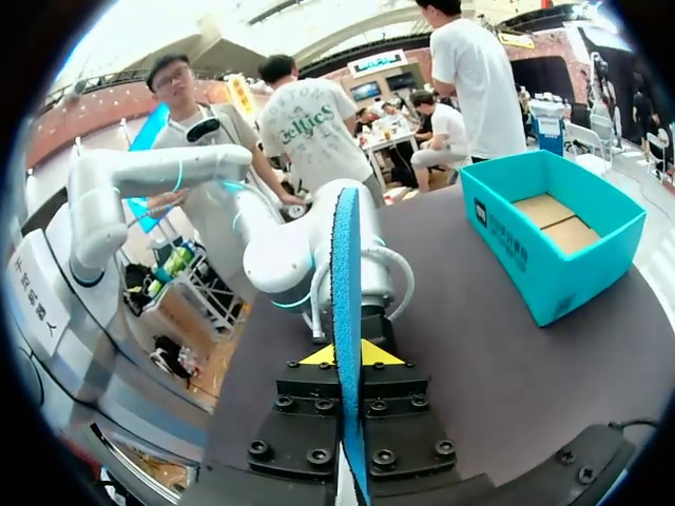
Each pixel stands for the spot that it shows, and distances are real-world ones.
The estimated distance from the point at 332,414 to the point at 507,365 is 30 centimetres.
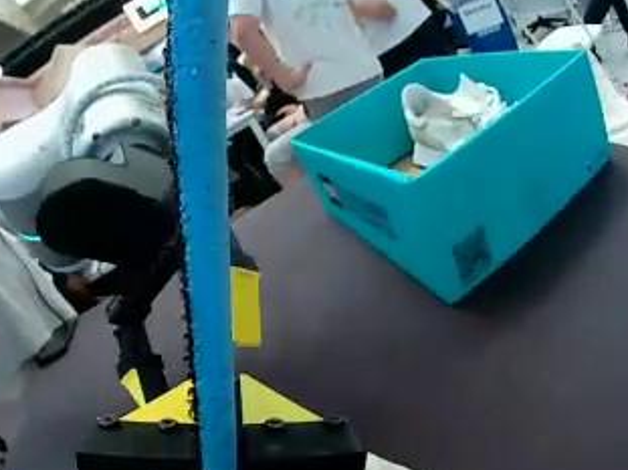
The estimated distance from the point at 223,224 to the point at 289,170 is 238 centimetres.
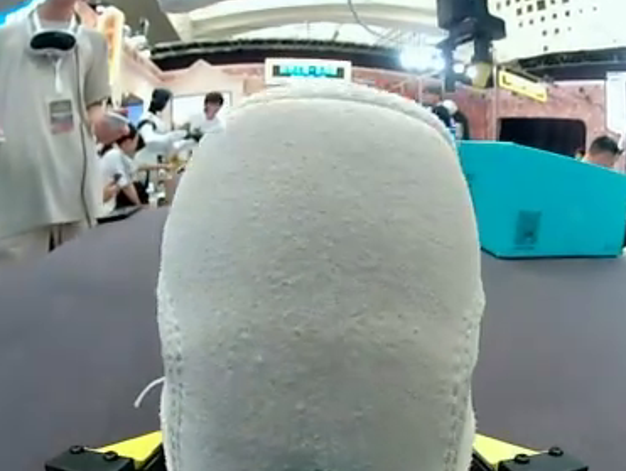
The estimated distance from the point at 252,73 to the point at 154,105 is 389 centimetres.
